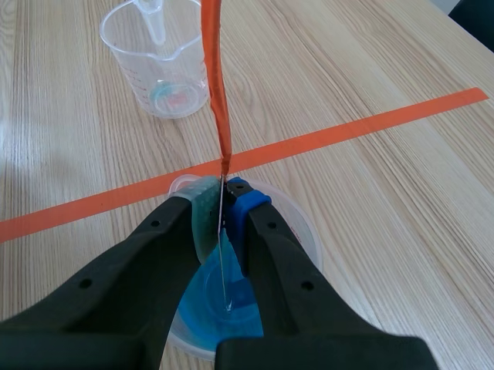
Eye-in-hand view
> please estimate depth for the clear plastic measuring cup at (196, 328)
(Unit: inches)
Approx. 7.9 inches
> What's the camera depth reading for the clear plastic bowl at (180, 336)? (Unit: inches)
Approx. 8.2 inches
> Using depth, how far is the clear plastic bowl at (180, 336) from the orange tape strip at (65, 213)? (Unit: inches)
Approx. 5.9 inches
